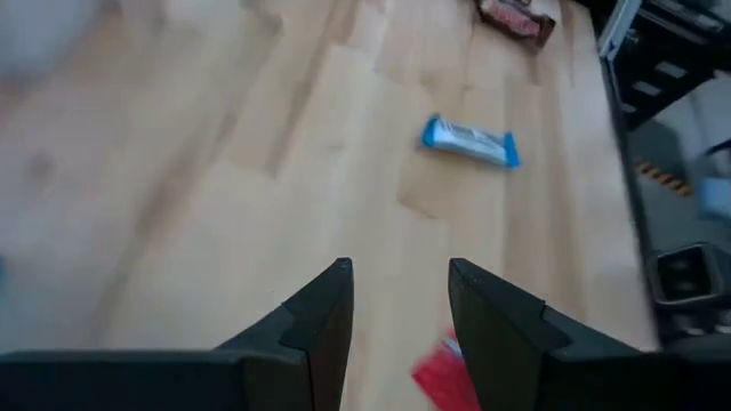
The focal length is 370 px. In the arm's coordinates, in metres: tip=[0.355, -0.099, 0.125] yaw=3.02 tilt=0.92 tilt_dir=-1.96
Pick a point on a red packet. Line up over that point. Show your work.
Red packet: pixel (440, 371)
Where the gripper would land: (316, 347)
Error right in the picture ≈ 0.076 m
Error up in the picture ≈ -0.011 m
Picture right, in the arm's axes = (cos(yaw), sin(yaw)) = (cos(3.02), sin(3.02)) = (-0.993, 0.121)
Picture up, in the arm's axes = (-sin(yaw), cos(yaw)) = (-0.121, -0.993)
Move = error right × picture right + error up × picture up = 0.076 × (-0.993, 0.121) + (-0.011) × (-0.121, -0.993) = (-0.074, 0.020) m
Goal = tip + move = (0.355, -0.099) + (-0.074, 0.020) = (0.281, -0.079) m
Length of the move = √((-0.074)² + 0.020²) = 0.077 m
Lined up already (within 0.02 m)? 0.077 ≥ 0.02, so no
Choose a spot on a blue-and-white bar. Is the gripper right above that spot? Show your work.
Blue-and-white bar: pixel (471, 142)
Where the gripper would land: (316, 347)
Error right in the picture ≈ 0.114 m
Error up in the picture ≈ 0.164 m
Picture right, in the arm's axes = (cos(yaw), sin(yaw)) = (cos(3.02), sin(3.02)) = (-0.993, 0.121)
Picture up, in the arm's axes = (-sin(yaw), cos(yaw)) = (-0.121, -0.993)
Move = error right × picture right + error up × picture up = 0.114 × (-0.993, 0.121) + 0.164 × (-0.121, -0.993) = (-0.133, -0.149) m
Goal = tip + move = (0.355, -0.099) + (-0.133, -0.149) = (0.222, -0.248) m
Length of the move = √((-0.133)² + (-0.149)²) = 0.200 m
Lined up (within 0.02 m)? 0.200 ≥ 0.02, so no
